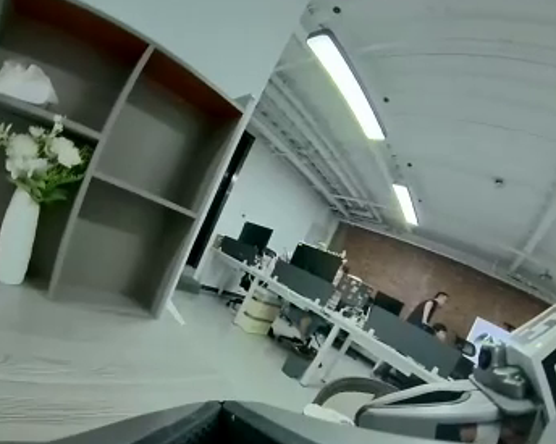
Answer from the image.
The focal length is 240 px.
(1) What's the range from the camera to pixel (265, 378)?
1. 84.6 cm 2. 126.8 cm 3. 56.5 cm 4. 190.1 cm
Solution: 4
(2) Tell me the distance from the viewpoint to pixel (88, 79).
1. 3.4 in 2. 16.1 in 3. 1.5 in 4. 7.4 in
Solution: 2
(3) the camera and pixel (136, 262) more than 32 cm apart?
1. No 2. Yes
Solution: 2
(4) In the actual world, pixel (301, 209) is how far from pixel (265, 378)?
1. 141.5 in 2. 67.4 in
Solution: 1
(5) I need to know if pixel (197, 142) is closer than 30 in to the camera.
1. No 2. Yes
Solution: 2
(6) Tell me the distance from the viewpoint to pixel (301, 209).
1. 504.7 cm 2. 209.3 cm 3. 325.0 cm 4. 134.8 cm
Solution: 1
